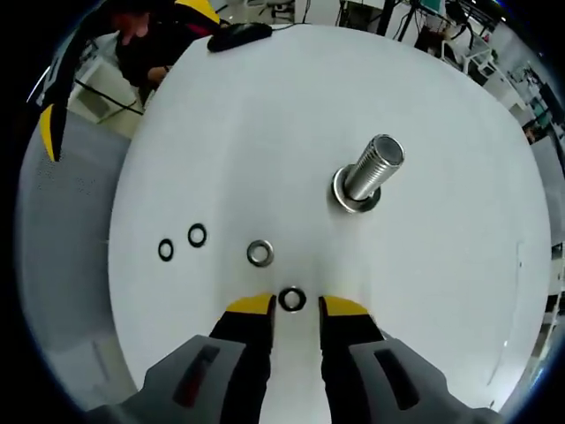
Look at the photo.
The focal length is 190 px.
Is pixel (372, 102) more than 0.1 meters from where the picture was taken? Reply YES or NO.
YES

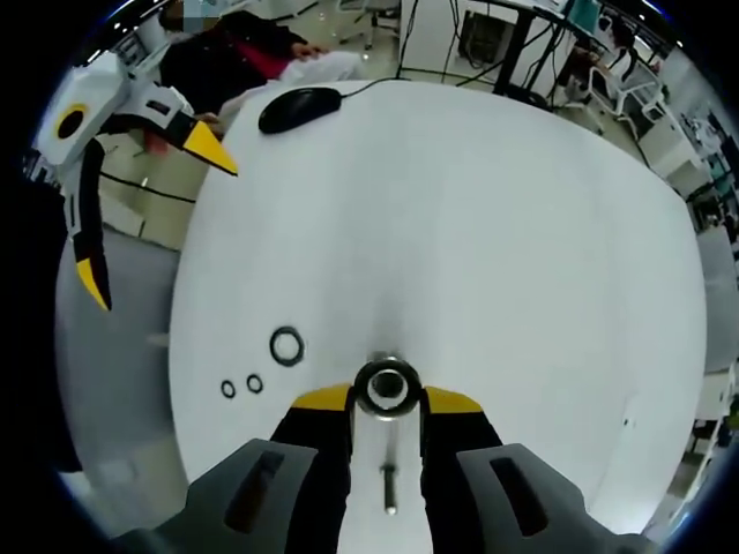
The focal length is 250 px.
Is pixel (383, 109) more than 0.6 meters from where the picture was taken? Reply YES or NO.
NO

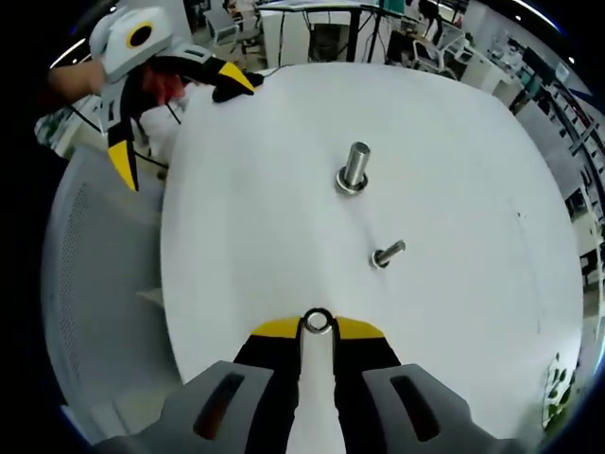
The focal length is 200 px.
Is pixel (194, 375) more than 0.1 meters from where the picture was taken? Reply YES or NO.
YES

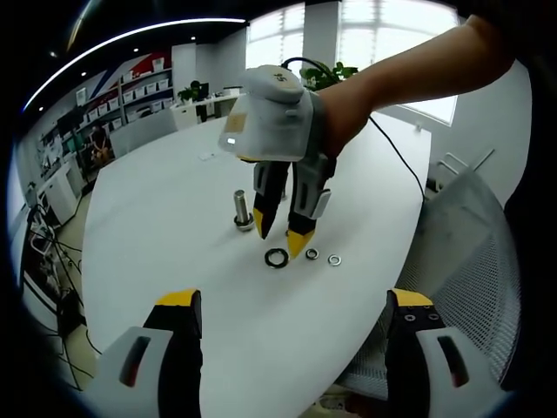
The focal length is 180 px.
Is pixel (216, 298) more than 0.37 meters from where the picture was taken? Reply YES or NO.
NO

